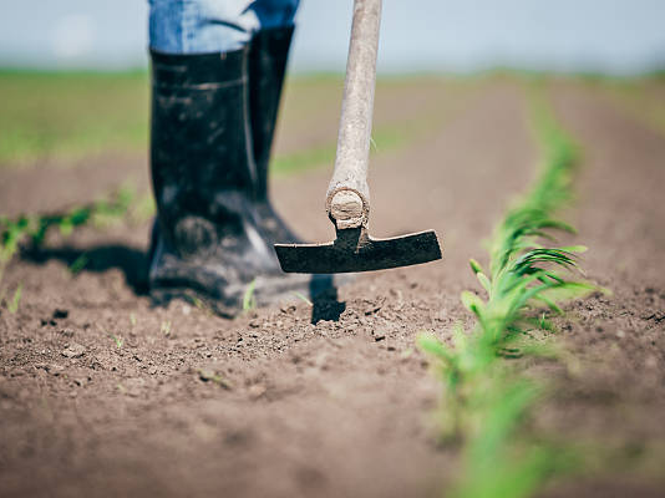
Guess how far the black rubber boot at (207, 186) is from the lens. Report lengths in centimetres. 87.1
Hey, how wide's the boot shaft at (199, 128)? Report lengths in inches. 5.5
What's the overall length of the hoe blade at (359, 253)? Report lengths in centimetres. 18.4
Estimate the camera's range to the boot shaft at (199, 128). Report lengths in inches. 32.9
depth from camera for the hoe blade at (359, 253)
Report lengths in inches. 26.7
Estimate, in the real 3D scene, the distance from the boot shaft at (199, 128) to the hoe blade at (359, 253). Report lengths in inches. 12.3
